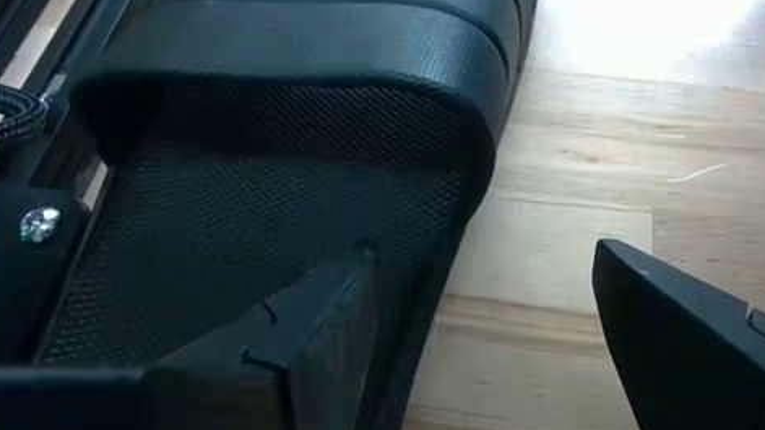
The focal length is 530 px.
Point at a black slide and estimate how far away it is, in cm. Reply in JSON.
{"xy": [293, 103], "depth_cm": 12.1}
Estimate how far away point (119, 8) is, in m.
0.172
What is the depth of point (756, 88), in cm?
16.5
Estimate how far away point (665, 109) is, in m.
0.164
